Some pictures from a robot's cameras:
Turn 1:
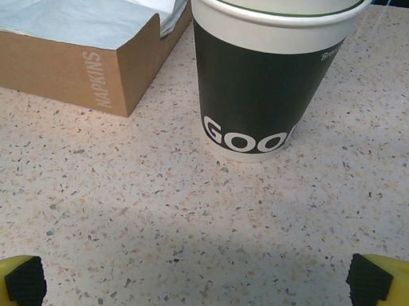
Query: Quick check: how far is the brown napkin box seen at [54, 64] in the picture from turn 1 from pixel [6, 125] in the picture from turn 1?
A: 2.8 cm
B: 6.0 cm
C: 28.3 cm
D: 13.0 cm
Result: B
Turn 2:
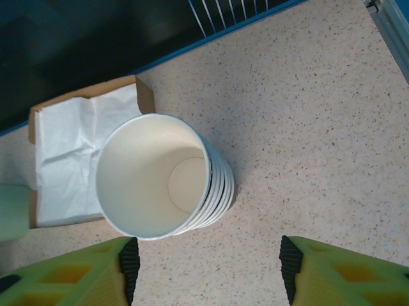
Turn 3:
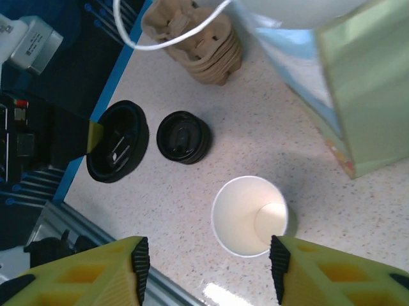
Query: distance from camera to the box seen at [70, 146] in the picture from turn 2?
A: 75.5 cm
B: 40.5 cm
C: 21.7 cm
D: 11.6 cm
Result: B
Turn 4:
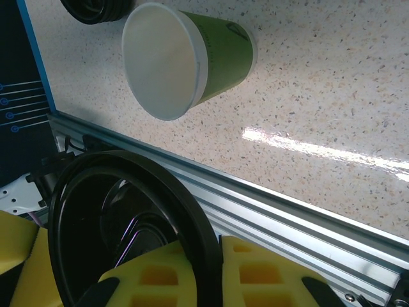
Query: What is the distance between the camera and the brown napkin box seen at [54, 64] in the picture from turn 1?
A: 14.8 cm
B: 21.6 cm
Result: B
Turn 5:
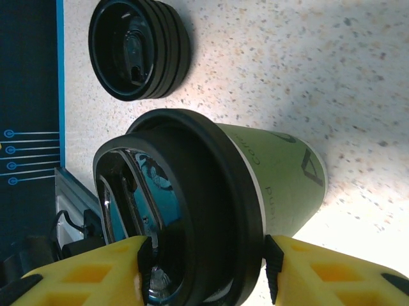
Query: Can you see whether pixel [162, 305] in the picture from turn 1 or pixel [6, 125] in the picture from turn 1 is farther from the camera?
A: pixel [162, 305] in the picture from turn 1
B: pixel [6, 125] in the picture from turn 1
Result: B
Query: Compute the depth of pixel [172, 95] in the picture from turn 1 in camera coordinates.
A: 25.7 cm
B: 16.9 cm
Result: A
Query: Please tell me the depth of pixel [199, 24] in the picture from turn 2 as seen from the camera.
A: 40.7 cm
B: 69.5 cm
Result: A
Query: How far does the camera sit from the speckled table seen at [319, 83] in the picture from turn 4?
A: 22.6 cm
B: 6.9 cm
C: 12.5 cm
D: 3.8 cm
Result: A
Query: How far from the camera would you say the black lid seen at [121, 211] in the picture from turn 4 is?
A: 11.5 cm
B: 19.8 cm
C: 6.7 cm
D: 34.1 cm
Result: A
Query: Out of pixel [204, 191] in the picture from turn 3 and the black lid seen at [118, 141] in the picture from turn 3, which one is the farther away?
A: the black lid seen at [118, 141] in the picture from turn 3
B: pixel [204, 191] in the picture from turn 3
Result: B
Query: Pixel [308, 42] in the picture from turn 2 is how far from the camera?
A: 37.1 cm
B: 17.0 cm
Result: A
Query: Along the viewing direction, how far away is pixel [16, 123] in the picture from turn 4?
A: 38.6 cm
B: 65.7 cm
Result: B
